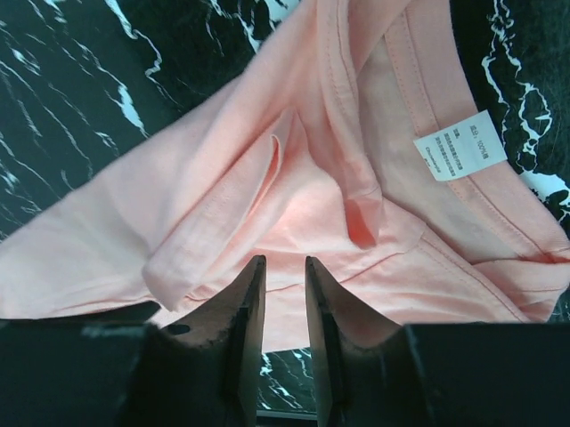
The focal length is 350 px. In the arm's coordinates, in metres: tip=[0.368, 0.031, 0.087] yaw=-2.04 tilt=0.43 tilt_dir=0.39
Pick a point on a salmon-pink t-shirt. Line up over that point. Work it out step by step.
Salmon-pink t-shirt: at (297, 164)
Spot straight below the gripper: (317, 201)
Gap right in the image ≈ -0.010 m
Gap up in the image ≈ 0.023 m
Image right, in the arm's axes = (cos(yaw), sin(yaw)) = (cos(-2.04), sin(-2.04)) = (-0.452, -0.892)
Image up, in the arm's axes = (-sin(yaw), cos(yaw)) = (0.892, -0.452)
Move = gap right · image right + gap up · image up = -0.010 · (-0.452, -0.892) + 0.023 · (0.892, -0.452) = (0.025, -0.001) m
New position = tip + move = (0.368, 0.031) + (0.025, -0.001) = (0.393, 0.030) m
Length of the move = √(0.025² + (-0.001)²) = 0.025 m
Lined up before the move (within 0.02 m)? 0.025 ≥ 0.02, so no
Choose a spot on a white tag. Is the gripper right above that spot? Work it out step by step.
White tag: at (466, 147)
Spot straight below the gripper: (317, 201)
Gap right in the image ≈ 0.067 m
Gap up in the image ≈ 0.036 m
Image right, in the arm's axes = (cos(yaw), sin(yaw)) = (cos(-2.04), sin(-2.04)) = (-0.452, -0.892)
Image up, in the arm's axes = (-sin(yaw), cos(yaw)) = (0.892, -0.452)
Move = gap right · image right + gap up · image up = 0.067 · (-0.452, -0.892) + 0.036 · (0.892, -0.452) = (0.002, -0.076) m
New position = tip + move = (0.368, 0.031) + (0.002, -0.076) = (0.370, -0.045) m
Length of the move = √(0.002² + (-0.076)²) = 0.076 m
Lined up (within 0.02 m)? 0.076 ≥ 0.02, so no
